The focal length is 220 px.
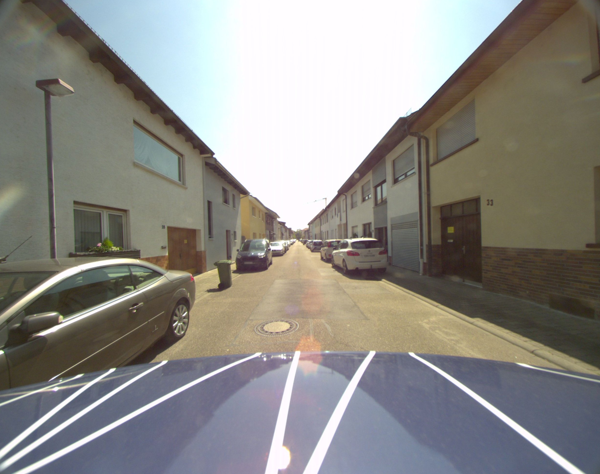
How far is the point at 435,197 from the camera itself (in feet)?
25.8

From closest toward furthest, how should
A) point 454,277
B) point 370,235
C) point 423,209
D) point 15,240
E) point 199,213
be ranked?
point 15,240 < point 454,277 < point 423,209 < point 199,213 < point 370,235

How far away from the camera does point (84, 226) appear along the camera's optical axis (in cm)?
539

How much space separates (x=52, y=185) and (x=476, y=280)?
10538 mm

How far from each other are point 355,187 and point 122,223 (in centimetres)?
1580

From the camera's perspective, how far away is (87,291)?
8.19 ft

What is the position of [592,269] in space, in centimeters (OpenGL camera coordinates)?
(485, -54, -371)

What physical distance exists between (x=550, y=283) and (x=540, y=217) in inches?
51.4

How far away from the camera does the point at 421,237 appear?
28.2ft

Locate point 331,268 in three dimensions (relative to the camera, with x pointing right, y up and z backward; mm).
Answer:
(1795, -1804, -12640)

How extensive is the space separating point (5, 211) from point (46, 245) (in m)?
0.74

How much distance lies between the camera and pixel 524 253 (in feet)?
15.8

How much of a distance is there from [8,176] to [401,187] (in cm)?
1176

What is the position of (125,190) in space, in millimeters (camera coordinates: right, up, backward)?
(-4943, 1309, -6252)

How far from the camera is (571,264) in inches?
157

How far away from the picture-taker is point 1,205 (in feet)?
11.9

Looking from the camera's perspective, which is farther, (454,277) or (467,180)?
(454,277)

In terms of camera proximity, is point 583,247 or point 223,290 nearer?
point 583,247

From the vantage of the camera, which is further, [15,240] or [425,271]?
[425,271]

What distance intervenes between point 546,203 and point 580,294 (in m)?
1.73

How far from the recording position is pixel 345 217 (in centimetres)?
2277

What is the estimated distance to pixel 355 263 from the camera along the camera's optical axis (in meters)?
9.02

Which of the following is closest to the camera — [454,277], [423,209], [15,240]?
[15,240]
